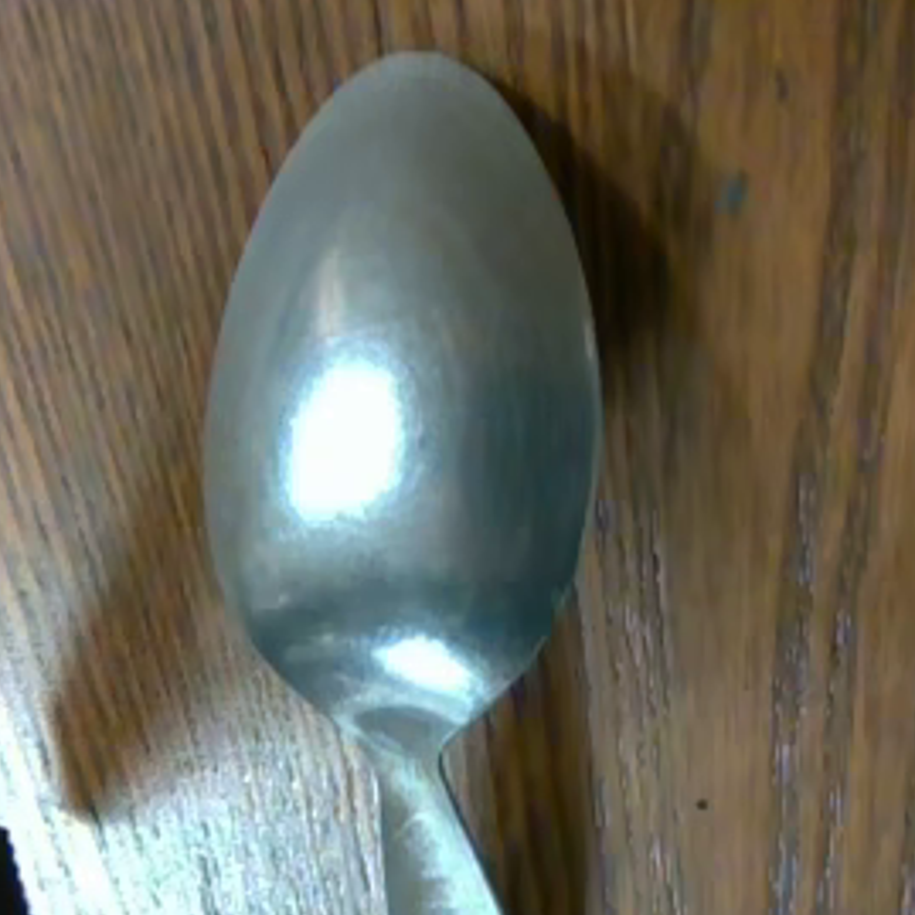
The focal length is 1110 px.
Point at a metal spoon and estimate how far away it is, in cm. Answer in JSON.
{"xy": [403, 379], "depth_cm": 6.6}
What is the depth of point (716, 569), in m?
0.09
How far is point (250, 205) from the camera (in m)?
0.08
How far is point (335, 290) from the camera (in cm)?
6.7
